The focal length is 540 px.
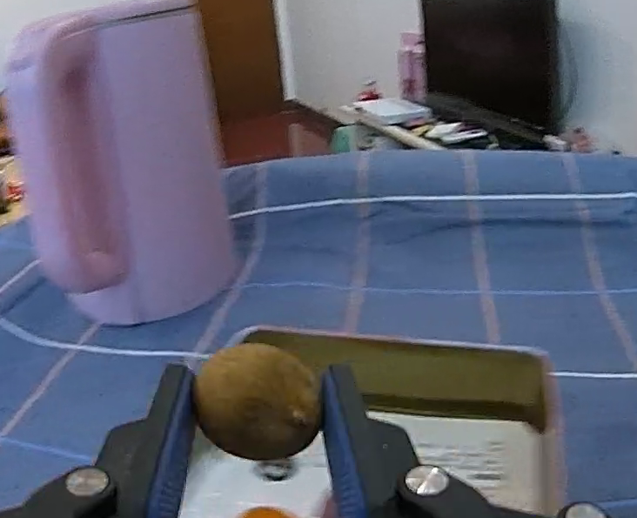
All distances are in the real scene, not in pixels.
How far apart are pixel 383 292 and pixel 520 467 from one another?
173 millimetres

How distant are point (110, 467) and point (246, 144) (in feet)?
11.94

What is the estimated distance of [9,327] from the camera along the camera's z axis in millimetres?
329

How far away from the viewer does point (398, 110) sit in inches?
85.80

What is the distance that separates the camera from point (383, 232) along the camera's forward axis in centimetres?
41.6

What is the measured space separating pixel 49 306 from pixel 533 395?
0.33 metres

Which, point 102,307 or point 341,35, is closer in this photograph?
point 102,307

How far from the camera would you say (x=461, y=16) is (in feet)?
5.82

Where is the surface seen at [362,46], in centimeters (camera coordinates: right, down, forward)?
(28.0, -124.1, 295.4)

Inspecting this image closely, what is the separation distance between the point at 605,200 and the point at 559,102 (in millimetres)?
1321

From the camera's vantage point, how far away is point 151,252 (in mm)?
338

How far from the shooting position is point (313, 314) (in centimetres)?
34.9

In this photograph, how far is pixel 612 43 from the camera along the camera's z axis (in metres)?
1.34

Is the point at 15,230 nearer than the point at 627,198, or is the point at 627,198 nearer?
the point at 627,198

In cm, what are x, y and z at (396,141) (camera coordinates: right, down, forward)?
(31.3, -46.0, 205.6)

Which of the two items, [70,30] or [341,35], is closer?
[70,30]

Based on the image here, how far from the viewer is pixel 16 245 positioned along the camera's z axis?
0.42 meters

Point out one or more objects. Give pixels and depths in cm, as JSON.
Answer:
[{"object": "metal tin", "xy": [472, 378], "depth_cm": 24.2}, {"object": "blue checked tablecloth", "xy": [445, 218], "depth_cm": 40.8}, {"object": "brown kiwi", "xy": [259, 411], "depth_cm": 10.6}, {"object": "pink kettle", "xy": [120, 165], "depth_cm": 30.6}]
